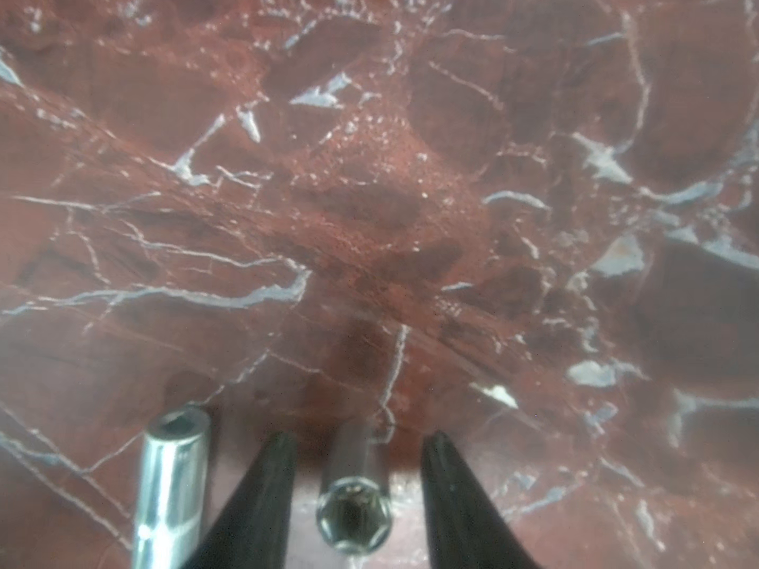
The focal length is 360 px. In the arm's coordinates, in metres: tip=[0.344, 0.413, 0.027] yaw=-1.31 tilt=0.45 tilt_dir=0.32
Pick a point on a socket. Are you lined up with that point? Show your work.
Socket: at (355, 509)
Spot straight below the gripper: (357, 450)
Offset right in the image ≈ 0.000 m
Offset up in the image ≈ -0.006 m
Image right, in the arm's axes = (cos(yaw), sin(yaw)) = (cos(-1.31), sin(-1.31)) = (0.258, -0.966)
Image up, in the arm's axes = (-sin(yaw), cos(yaw)) = (0.966, 0.258)
Move = offset right × image right + offset up × image up = 0.000 × (0.258, -0.966) + (-0.006) × (0.966, 0.258) = (-0.006, -0.002) m
New position = tip + move = (0.344, 0.413) + (-0.006, -0.002) = (0.338, 0.411) m
Length of the move = √((-0.006)² + (-0.002)²) = 0.006 m
Lined up (within 0.02 m)? 0.006 < 0.02, so yes
